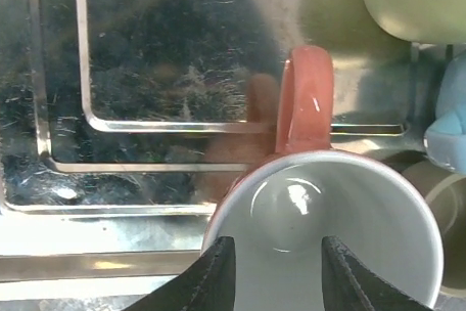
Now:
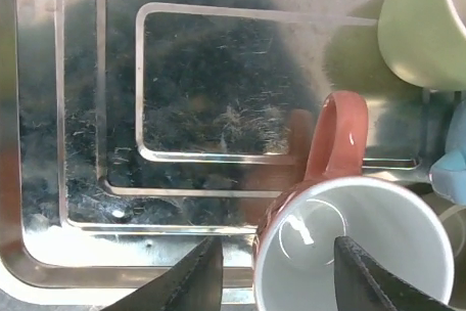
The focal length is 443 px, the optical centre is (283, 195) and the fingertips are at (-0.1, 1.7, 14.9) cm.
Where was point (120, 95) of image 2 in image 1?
[60, 54]
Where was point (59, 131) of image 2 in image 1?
out of view
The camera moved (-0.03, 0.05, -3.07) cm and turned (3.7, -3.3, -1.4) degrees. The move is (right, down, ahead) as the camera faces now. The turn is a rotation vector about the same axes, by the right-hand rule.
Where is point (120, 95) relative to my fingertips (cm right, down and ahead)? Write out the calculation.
Match in image 1: (60, 54)
Lens distortion: small
With the camera's turn undone = (60, 54) rotated by (-3.7, 3.3, 1.4) degrees = (98, 83)
Parallax in x = 98 - 120 = -22 px
Pixels from centre = 98 - 283 = -185 px
Depth = (focal length × move right - pixels from centre × move ahead) / parallax = (443 × (-0.03) - (-185) × (-3.07)) / (-22) = (-13.29 - 567.95) / (-22) = -581.24 / (-22) = 26.4 cm
Right of the camera = (x - centre x) × depth / focal length = (120 - 283) × 26.4 / 443 = -9.7 cm
Down from the camera = (y - centre y) × depth / focal length = (95 - 195) × 26.4 / 443 = -6.0 cm
Offset = (right, down, depth) - fingertips = (-9.7, -6.0, 26.4) - (-0.1, 1.7, 14.9) = (-9.6, -7.7, 11.5) cm
Between the fingers? no
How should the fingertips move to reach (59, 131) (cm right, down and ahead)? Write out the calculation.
Match in image 1: out of view, so can't triangulate
Estimated depth ≈ 25.2 cm
Right of the camera = (x - centre x) × depth / focal length = (59 - 283) × 25.2 / 443 = -12.7 cm
Down from the camera = (y - centre y) × depth / focal length = (131 - 195) × 25.2 / 443 = -3.6 cm
Offset = (right, down, depth) - fingertips = (-12.7, -3.6, 25.2) - (-0.1, 1.7, 14.9) = (-12.6, -5.3, 10.3) cm
Between the fingers? no
